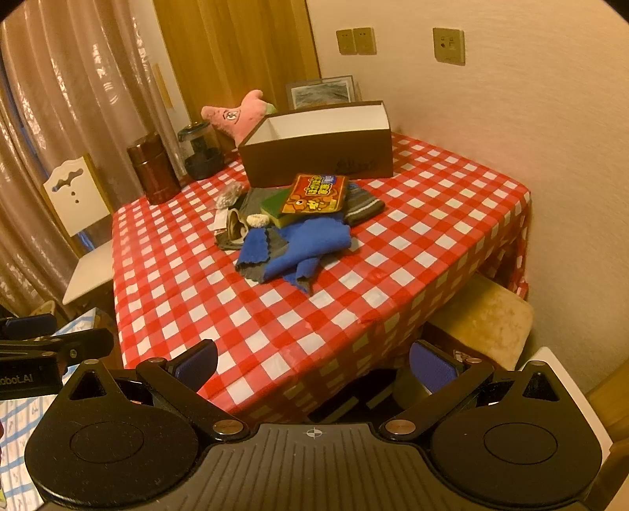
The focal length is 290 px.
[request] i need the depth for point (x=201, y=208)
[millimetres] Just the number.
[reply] 674
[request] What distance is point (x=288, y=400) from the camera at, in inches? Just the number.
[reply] 14.0
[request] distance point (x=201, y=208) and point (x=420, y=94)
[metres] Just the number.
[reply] 0.638
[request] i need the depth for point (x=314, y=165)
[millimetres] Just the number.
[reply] 613
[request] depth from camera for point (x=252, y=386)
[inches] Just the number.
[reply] 12.9
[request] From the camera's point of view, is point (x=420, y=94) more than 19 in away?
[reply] yes
